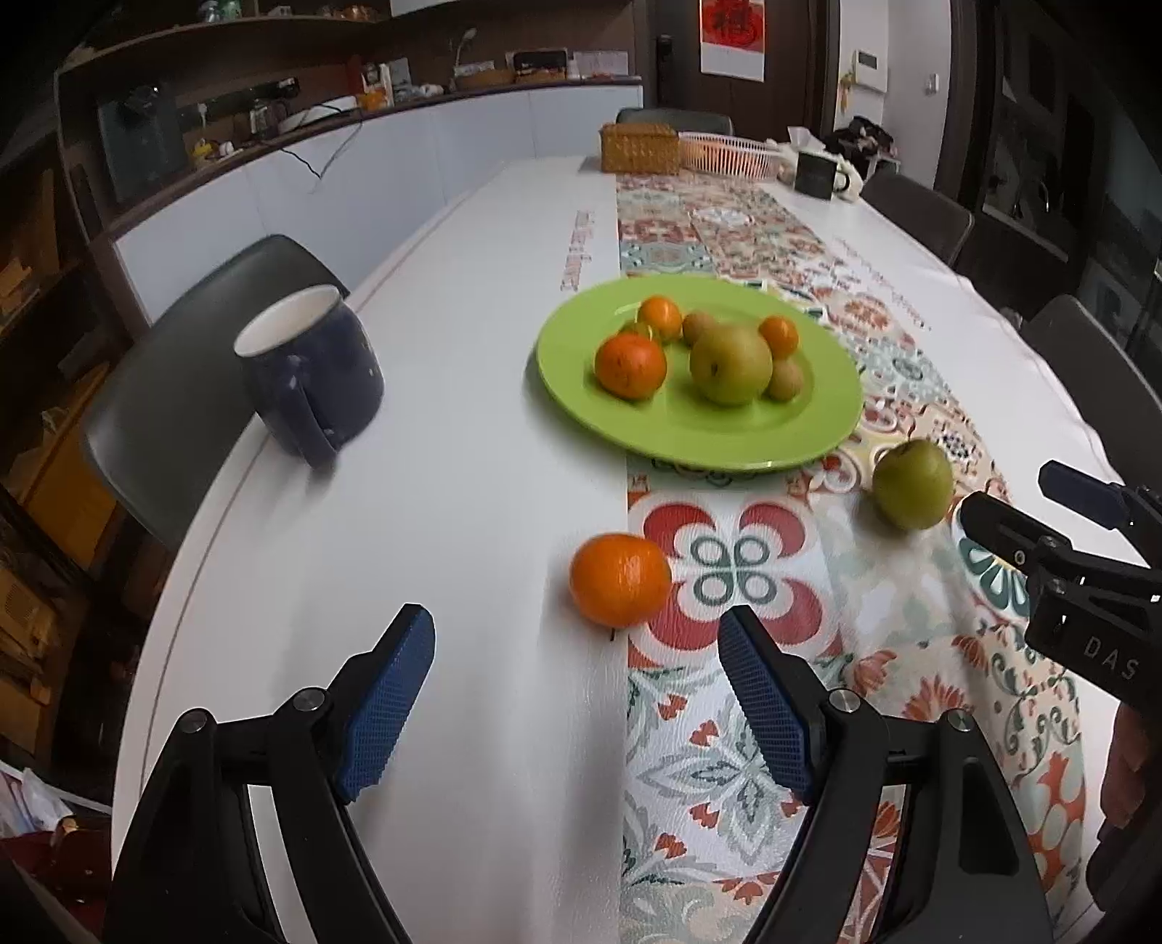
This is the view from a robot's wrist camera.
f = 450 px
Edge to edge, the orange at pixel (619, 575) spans 3.9 centimeters.
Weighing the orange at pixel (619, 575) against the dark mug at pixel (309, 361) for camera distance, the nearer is the orange.
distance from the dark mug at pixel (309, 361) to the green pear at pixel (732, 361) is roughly 23.9 centimeters
